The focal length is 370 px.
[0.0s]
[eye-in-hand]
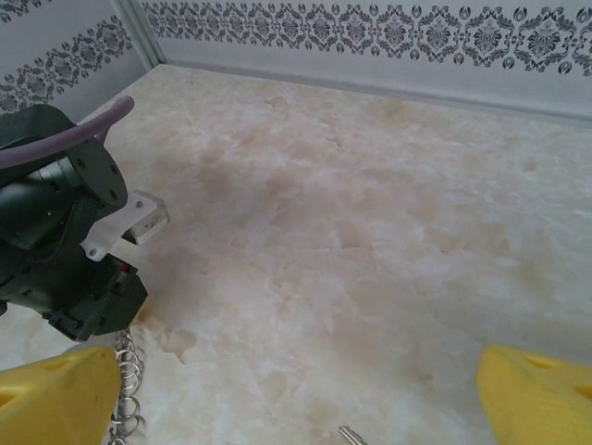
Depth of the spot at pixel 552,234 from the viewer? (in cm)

33.1 centimetres

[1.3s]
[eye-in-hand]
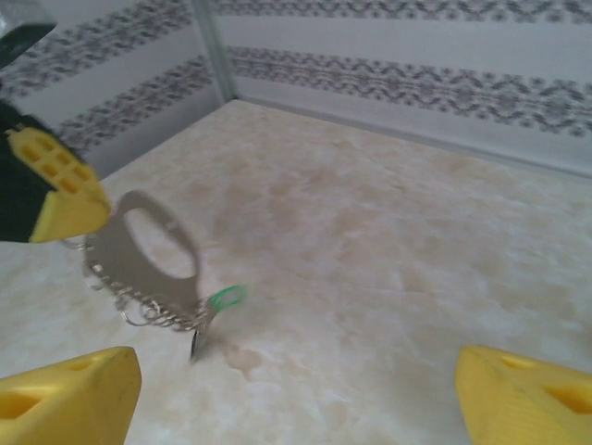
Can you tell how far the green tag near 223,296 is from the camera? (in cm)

43.2 centimetres

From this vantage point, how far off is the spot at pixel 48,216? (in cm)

19.1 centimetres

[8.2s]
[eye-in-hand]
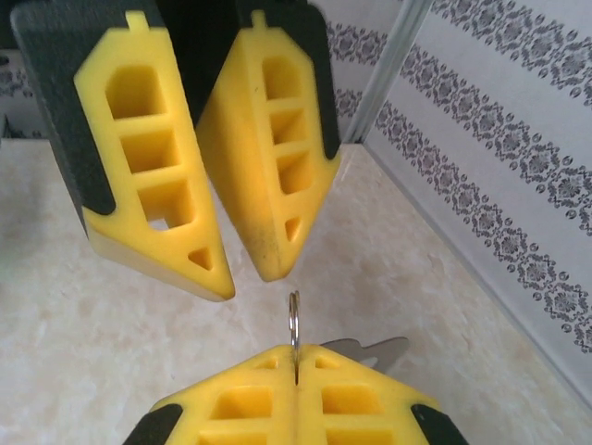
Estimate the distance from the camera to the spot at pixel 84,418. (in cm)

33.9 centimetres

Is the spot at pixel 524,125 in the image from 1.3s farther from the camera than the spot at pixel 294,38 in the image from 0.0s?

no

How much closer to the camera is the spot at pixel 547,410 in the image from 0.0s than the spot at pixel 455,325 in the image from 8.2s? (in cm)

49.2 centimetres

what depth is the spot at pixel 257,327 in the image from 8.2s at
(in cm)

46.0 centimetres

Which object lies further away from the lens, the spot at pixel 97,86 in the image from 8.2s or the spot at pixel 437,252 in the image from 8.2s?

the spot at pixel 437,252 in the image from 8.2s

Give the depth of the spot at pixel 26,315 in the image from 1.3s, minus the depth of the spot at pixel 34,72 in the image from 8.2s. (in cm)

41.2 centimetres

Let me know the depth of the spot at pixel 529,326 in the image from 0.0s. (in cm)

28.5 centimetres

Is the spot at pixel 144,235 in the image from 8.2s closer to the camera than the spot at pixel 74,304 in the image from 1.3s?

yes

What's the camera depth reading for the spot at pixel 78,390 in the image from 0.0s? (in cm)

7.8 centimetres

